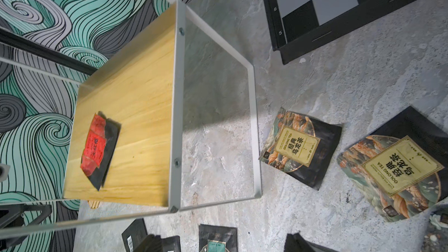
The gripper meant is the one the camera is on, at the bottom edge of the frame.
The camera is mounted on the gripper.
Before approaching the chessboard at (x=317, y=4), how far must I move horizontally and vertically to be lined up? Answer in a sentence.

To line the gripper up with the chessboard at (x=317, y=4), it should move 117mm to the right and 120mm up.

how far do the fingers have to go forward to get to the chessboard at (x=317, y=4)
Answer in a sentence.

The along-axis distance from the fingertips to the chessboard at (x=317, y=4) works out to 209mm.

